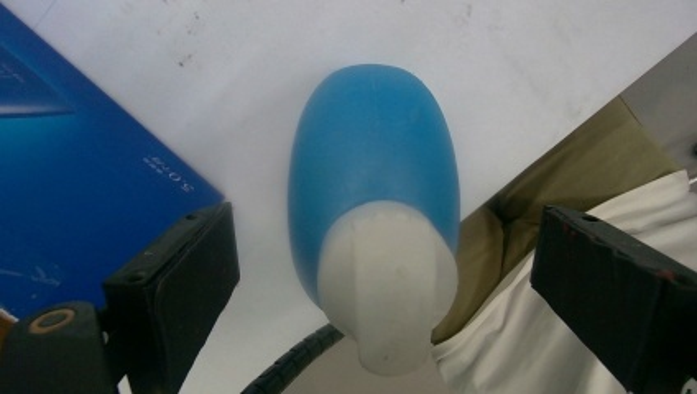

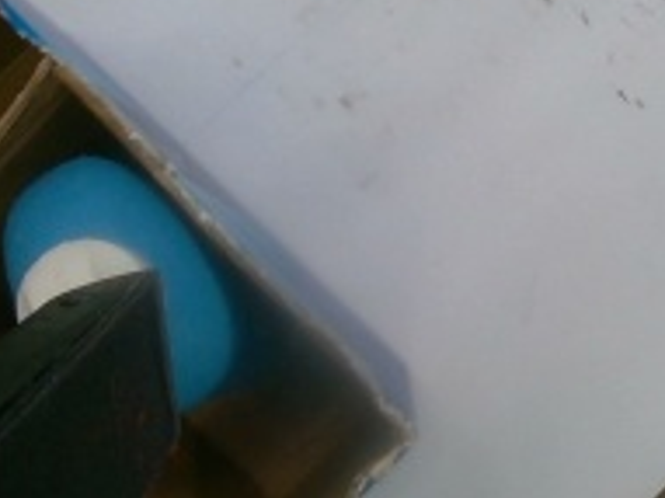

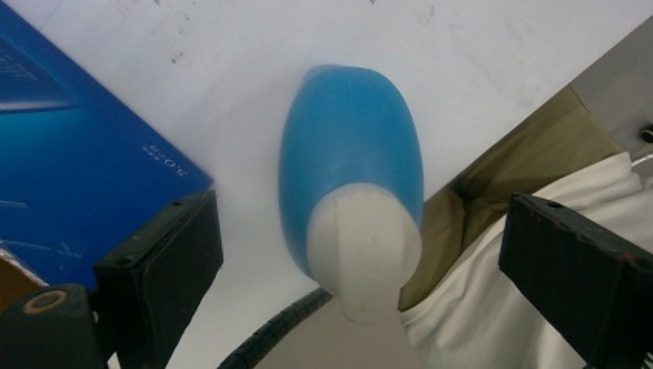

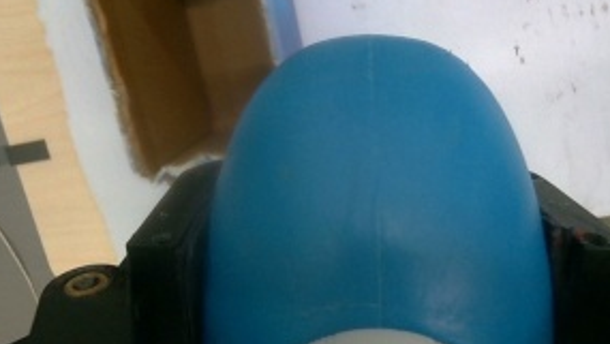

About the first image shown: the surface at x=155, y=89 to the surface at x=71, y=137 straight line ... 2.8 inches
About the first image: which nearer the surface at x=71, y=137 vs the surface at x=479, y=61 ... The surface at x=71, y=137
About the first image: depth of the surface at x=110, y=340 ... 2.5 inches
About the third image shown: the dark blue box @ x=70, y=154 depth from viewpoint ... 6.2 inches
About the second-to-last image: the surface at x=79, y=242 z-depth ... 5.0 inches
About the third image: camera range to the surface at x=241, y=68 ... 9.4 inches
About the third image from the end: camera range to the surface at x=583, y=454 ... 13.9 inches
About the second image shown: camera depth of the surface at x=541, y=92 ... 14.0 inches
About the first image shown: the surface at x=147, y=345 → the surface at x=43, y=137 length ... 5.6 inches
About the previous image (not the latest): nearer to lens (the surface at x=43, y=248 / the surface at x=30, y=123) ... The surface at x=43, y=248
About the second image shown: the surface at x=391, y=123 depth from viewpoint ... 14.3 inches
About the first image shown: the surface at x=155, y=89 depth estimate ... 9.0 inches
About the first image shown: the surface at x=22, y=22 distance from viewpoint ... 8.3 inches
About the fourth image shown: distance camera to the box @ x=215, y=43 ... 15.8 inches
